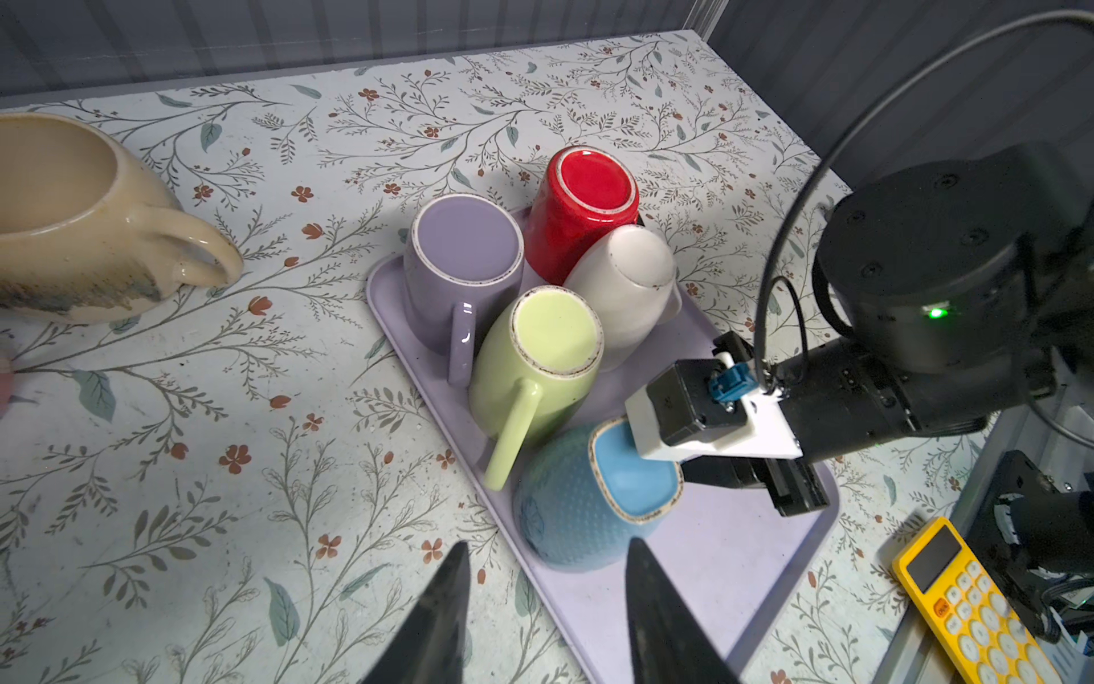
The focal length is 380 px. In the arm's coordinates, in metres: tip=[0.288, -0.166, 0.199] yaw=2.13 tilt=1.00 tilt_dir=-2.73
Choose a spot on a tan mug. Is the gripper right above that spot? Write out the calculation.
Tan mug: at (104, 245)
Spot straight below the gripper: (478, 572)
Offset right in the image ≈ -0.218 m
Offset up in the image ≈ 0.144 m
Image right, in the arm's axes = (cos(yaw), sin(yaw)) = (cos(2.13), sin(2.13)) = (-0.531, 0.848)
Image up, in the arm's axes = (-sin(yaw), cos(yaw)) = (-0.848, -0.531)
Move = offset right × image right + offset up × image up = -0.218 × (-0.531, 0.848) + 0.144 × (-0.848, -0.531) = (-0.006, -0.261) m
Goal = tip + move = (0.288, -0.166) + (-0.006, -0.261) = (0.282, -0.427) m
Length of the move = √((-0.006)² + (-0.261)²) = 0.261 m
Lined up (within 0.02 m)? 0.261 ≥ 0.02, so no
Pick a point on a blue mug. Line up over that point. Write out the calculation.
Blue mug: at (594, 497)
Spot straight below the gripper: (478, 572)
Offset right in the image ≈ 0.049 m
Offset up in the image ≈ 0.031 m
Image right, in the arm's axes = (cos(yaw), sin(yaw)) = (cos(2.13), sin(2.13)) = (-0.531, 0.848)
Image up, in the arm's axes = (-sin(yaw), cos(yaw)) = (-0.848, -0.531)
Move = offset right × image right + offset up × image up = 0.049 × (-0.531, 0.848) + 0.031 × (-0.848, -0.531) = (-0.052, 0.025) m
Goal = tip + move = (0.288, -0.166) + (-0.052, 0.025) = (0.236, -0.141) m
Length of the move = √((-0.052)² + 0.025²) = 0.058 m
Lined up before moving (within 0.02 m)? 0.058 ≥ 0.02, so no
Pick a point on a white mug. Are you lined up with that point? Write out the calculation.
White mug: at (624, 274)
Spot straight below the gripper: (478, 572)
Offset right in the image ≈ 0.075 m
Offset up in the image ≈ 0.161 m
Image right, in the arm's axes = (cos(yaw), sin(yaw)) = (cos(2.13), sin(2.13)) = (-0.531, 0.848)
Image up, in the arm's axes = (-sin(yaw), cos(yaw)) = (-0.848, -0.531)
Move = offset right × image right + offset up × image up = 0.075 × (-0.531, 0.848) + 0.161 × (-0.848, -0.531) = (-0.176, -0.022) m
Goal = tip + move = (0.288, -0.166) + (-0.176, -0.022) = (0.112, -0.188) m
Length of the move = √((-0.176)² + (-0.022)²) = 0.177 m
Lined up (within 0.02 m)? 0.177 ≥ 0.02, so no
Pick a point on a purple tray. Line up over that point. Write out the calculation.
Purple tray: at (735, 554)
Spot straight below the gripper: (478, 572)
Offset right in the image ≈ 0.199 m
Offset up in the image ≈ 0.011 m
Image right, in the arm's axes = (cos(yaw), sin(yaw)) = (cos(2.13), sin(2.13)) = (-0.531, 0.848)
Image up, in the arm's axes = (-sin(yaw), cos(yaw)) = (-0.848, -0.531)
Move = offset right × image right + offset up × image up = 0.199 × (-0.531, 0.848) + 0.011 × (-0.848, -0.531) = (-0.115, 0.163) m
Goal = tip + move = (0.288, -0.166) + (-0.115, 0.163) = (0.173, -0.003) m
Length of the move = √((-0.115)² + 0.163²) = 0.199 m
Lined up before moving (within 0.02 m)? 0.199 ≥ 0.02, so no
